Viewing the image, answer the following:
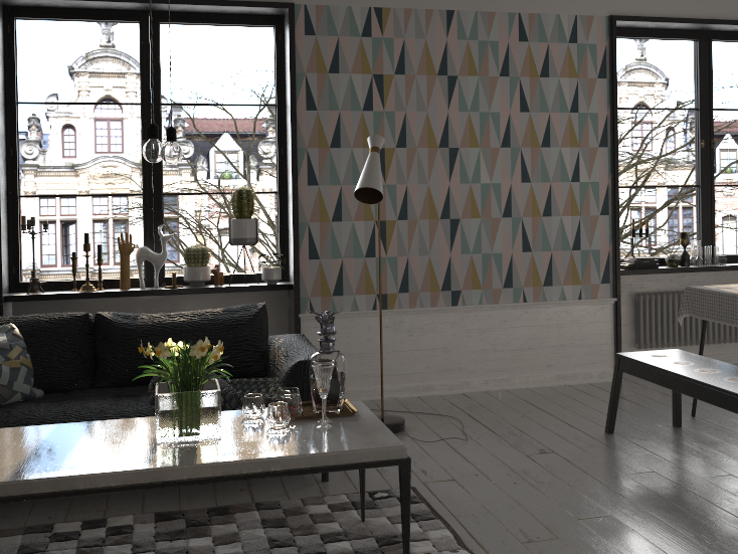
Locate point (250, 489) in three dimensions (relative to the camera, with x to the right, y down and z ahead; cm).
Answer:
(-55, 98, 425)

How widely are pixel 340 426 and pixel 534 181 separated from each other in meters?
3.38

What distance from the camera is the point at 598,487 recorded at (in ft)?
13.5

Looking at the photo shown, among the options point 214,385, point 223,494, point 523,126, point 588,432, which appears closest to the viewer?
point 214,385

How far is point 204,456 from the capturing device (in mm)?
2947

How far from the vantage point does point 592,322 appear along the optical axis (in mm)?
6352

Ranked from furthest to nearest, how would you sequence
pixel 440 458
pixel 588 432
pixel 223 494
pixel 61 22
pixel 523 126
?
pixel 61 22
pixel 523 126
pixel 588 432
pixel 440 458
pixel 223 494

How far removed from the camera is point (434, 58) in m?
5.95

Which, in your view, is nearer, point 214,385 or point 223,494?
point 214,385

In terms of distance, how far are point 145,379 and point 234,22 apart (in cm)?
254

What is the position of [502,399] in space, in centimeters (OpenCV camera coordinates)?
(88, 81, 592)

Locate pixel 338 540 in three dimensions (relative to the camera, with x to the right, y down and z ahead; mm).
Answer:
(-116, 1014, 3538)

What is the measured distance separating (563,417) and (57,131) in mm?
32738

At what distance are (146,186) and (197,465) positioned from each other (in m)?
3.28

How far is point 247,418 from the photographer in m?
3.44

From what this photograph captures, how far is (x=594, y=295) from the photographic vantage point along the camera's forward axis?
6.34m

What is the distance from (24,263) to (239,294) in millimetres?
31229

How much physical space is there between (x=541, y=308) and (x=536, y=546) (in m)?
2.98

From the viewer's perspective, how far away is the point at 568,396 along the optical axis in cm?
595

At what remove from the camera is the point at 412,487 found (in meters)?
4.14

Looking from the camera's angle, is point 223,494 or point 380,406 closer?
point 223,494

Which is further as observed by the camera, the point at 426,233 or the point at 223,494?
the point at 426,233

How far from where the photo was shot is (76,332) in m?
4.55
